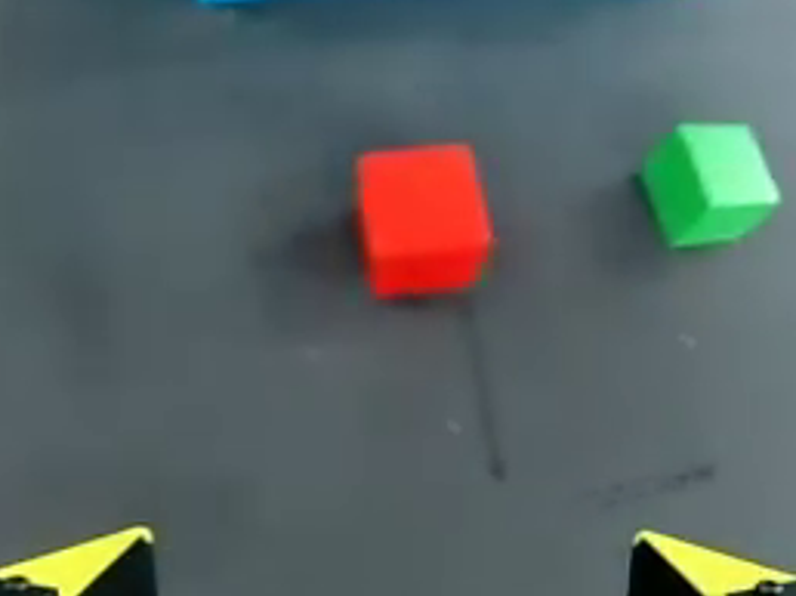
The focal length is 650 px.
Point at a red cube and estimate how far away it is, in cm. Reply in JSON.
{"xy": [421, 211], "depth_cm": 16.4}
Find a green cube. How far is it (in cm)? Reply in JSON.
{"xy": [704, 177], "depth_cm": 17.7}
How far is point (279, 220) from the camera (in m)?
0.191
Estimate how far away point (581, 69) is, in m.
0.223
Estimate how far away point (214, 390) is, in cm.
17.1
